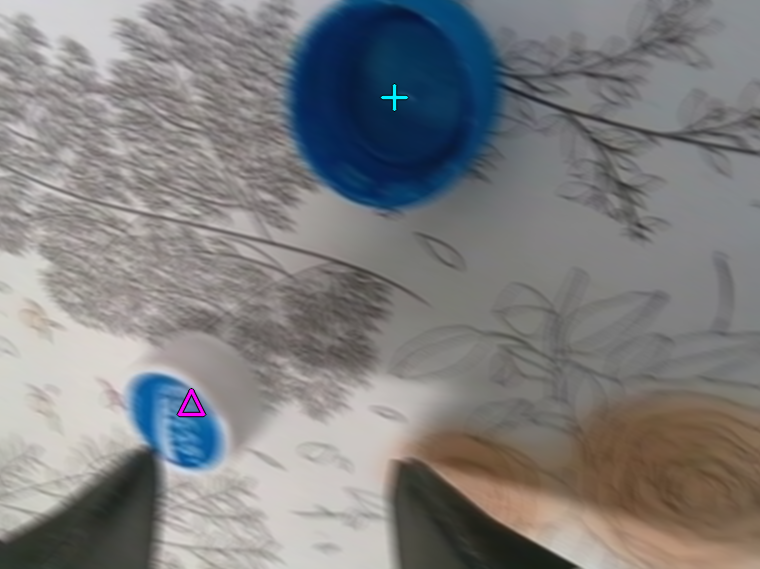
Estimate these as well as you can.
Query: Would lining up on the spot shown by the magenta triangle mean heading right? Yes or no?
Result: no
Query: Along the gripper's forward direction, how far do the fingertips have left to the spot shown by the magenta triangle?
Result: 1.7 centimeters
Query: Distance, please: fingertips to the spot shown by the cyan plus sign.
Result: 7.2 centimeters
